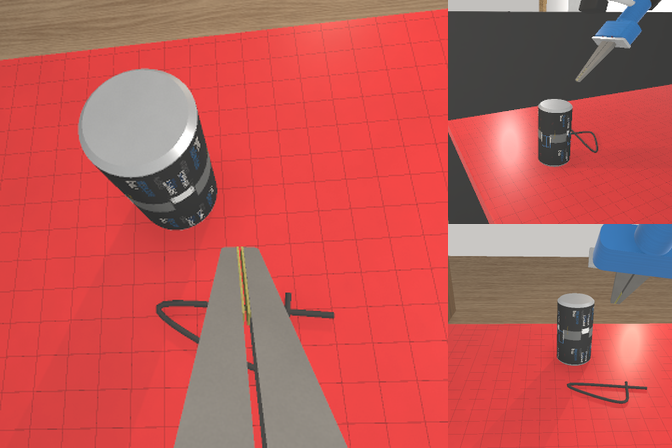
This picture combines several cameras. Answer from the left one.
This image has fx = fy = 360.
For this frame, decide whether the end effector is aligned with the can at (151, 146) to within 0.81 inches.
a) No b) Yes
a)
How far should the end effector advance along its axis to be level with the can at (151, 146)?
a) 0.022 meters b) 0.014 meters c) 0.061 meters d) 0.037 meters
c)
